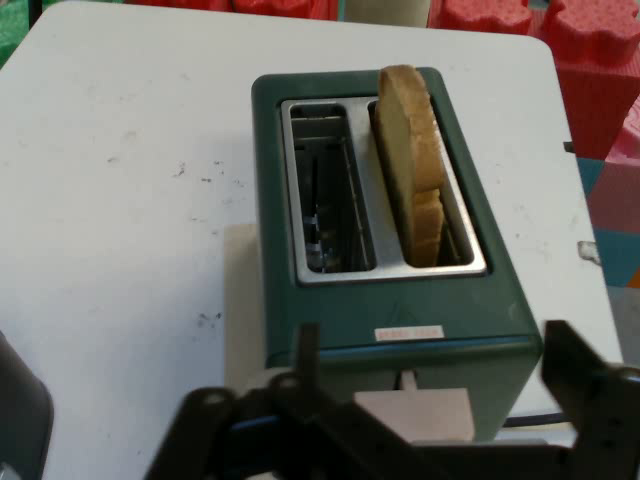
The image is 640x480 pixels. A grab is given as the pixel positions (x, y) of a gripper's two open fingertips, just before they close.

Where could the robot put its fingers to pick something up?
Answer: [[373, 146], [442, 139]]

